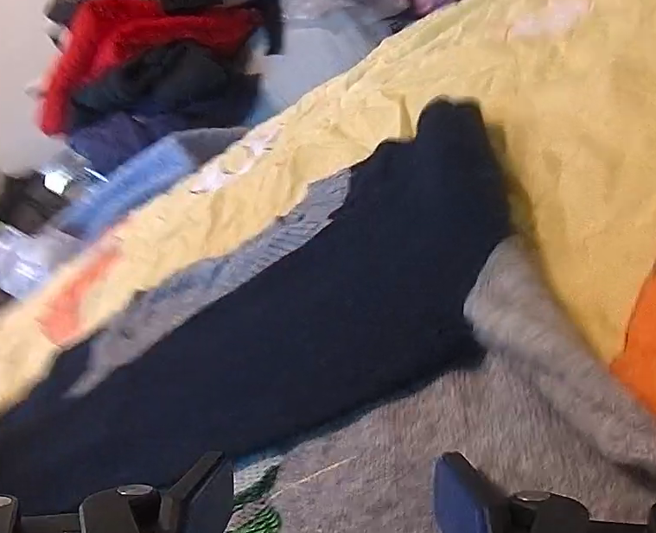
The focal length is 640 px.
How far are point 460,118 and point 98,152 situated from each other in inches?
60.14

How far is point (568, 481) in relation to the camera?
13.1 centimetres

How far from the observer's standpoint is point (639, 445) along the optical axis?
120 mm

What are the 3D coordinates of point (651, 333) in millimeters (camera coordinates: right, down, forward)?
(82, 16, 148)

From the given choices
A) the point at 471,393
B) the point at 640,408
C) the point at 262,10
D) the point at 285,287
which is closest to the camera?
the point at 640,408

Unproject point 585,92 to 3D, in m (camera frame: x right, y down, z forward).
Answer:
(0.120, -0.084, 0.280)

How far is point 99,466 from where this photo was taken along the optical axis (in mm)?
245

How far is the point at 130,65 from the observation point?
1.58 metres

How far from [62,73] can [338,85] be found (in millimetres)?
1423

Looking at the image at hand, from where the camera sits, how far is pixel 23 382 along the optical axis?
0.47m

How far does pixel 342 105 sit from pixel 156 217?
0.722ft

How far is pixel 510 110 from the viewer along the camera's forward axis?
31.2 centimetres

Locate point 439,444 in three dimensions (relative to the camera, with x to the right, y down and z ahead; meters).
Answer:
(0.030, 0.048, 0.167)

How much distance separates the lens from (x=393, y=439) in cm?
18.0

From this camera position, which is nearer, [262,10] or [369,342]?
[369,342]

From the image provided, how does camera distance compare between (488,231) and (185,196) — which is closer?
(488,231)

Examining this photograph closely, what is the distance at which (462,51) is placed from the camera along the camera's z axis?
432 mm

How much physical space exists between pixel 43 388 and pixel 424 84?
1.103 ft

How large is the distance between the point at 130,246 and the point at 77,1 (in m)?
1.49

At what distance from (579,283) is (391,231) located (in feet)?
0.32

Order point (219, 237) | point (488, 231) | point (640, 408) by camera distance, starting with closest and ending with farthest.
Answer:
point (640, 408) → point (488, 231) → point (219, 237)

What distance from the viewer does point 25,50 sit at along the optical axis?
2.37m

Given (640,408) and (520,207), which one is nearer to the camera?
(640,408)
